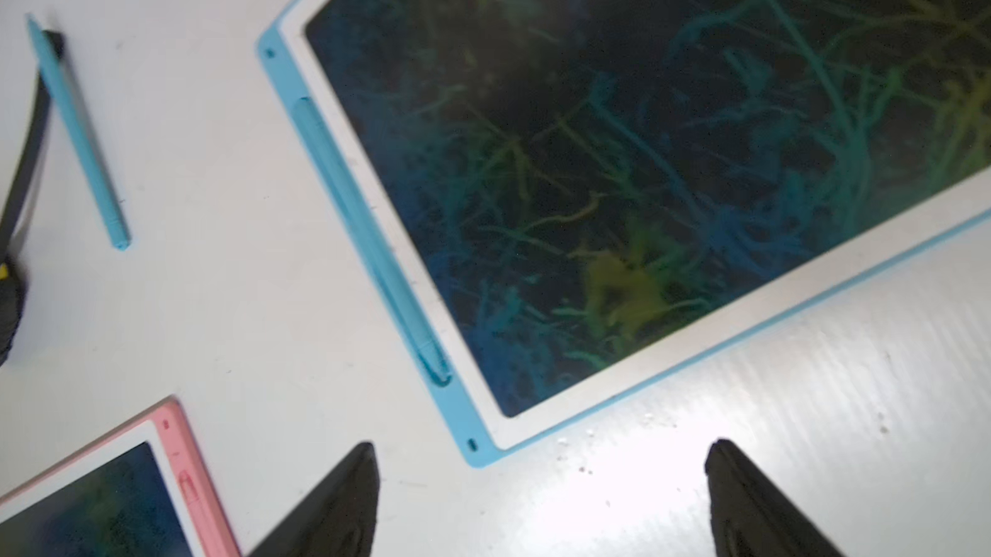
To face the blue stylus head-on, the hand should translate 25 centimeters to the left and 6 centimeters up.
In the left-right direction, the blue-framed tablet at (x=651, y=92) is displaced from the claw by 4 centimeters to the right.
The gripper's vertical error to the blue-framed tablet, expressed in its own frame, is 6 centimeters up.
Ignoring sideways offset, the blue-framed tablet is ahead of the fingertips along the gripper's axis by 8 centimeters.
